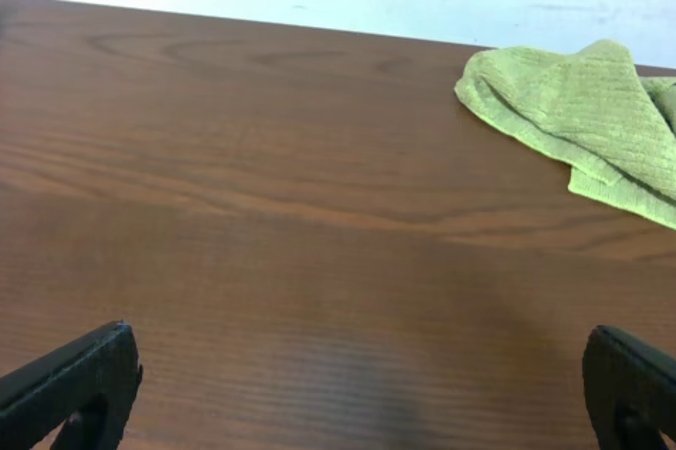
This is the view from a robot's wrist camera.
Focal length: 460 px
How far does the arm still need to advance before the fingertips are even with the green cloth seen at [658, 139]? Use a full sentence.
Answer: The gripper's remaining advance to be level with the green cloth seen at [658, 139] is 0.279 m.
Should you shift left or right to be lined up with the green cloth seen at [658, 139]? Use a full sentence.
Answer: To center on the green cloth seen at [658, 139], the arm must translate right.
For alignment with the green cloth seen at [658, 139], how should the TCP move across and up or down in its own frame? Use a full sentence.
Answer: The alignment correction needed for the green cloth seen at [658, 139] in the end effector's frame is 0.240 m right and 0.042 m down.
